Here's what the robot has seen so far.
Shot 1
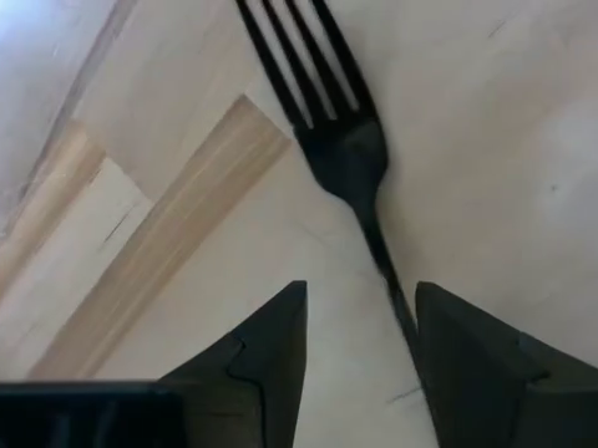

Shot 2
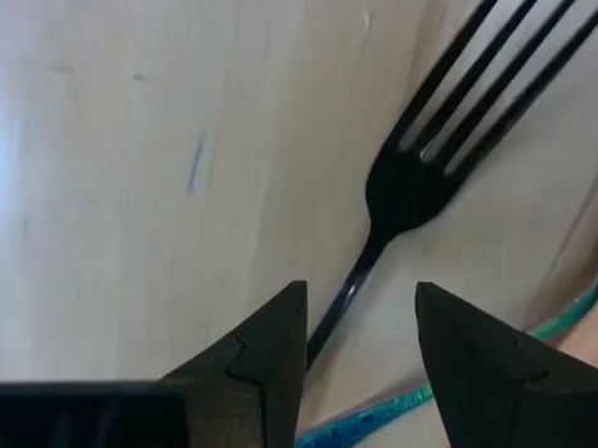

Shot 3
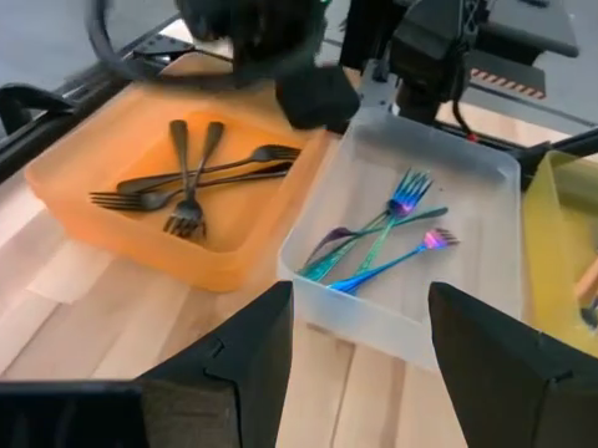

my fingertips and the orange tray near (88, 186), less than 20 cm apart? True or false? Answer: false
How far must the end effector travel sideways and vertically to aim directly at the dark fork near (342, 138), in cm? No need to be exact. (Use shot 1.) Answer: left by 1 cm, up by 4 cm
